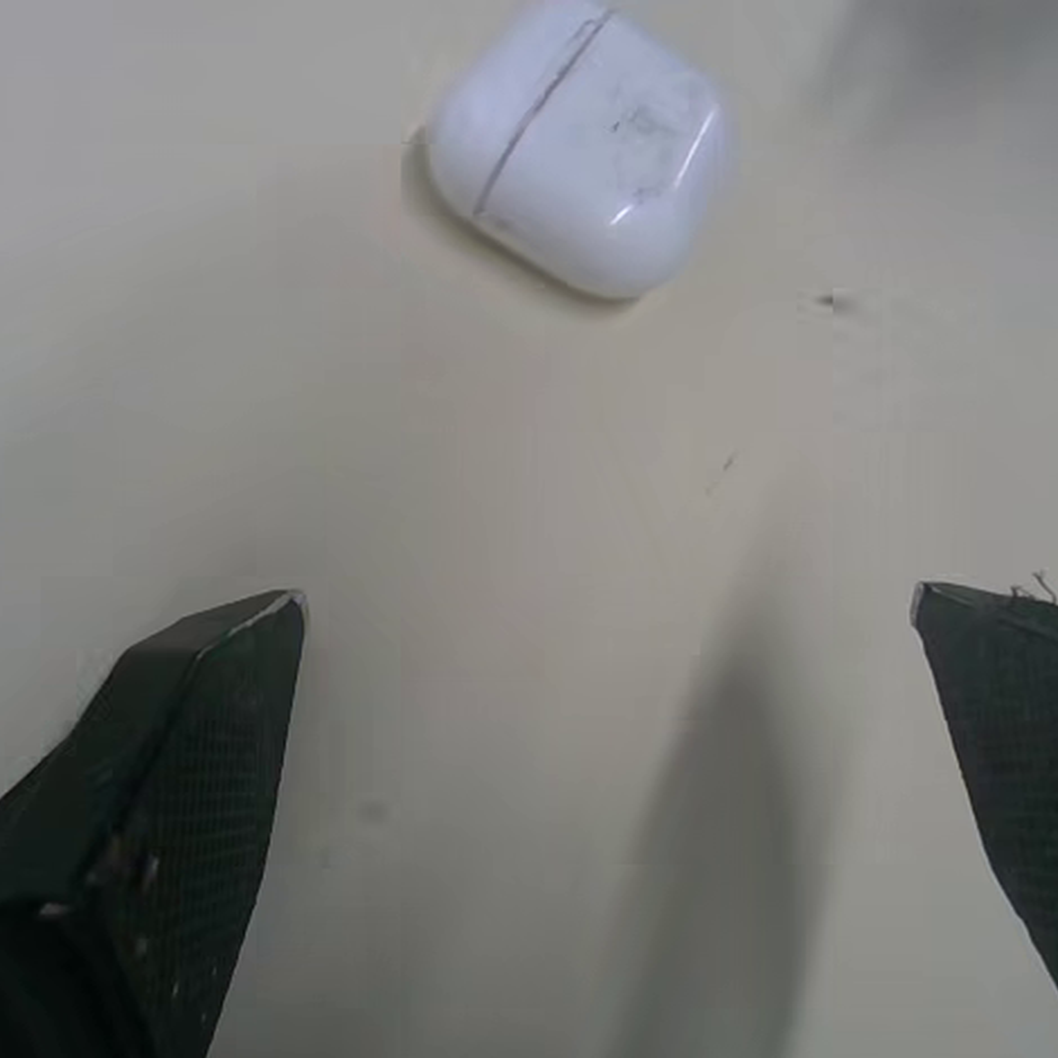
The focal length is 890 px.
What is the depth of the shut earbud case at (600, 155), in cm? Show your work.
Real size ~ 4.4 cm
Edge pixels: (468, 71), (700, 218)
Size in pixels = sqrt((700 - 468)**2 + (218 - 71)**2) = 275 px
Depth = focal length * real size / size in pixels = 890 * 4.4 / 275 = 14.2 cm
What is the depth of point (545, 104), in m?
0.138
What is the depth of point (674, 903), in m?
0.116
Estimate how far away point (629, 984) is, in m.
0.108
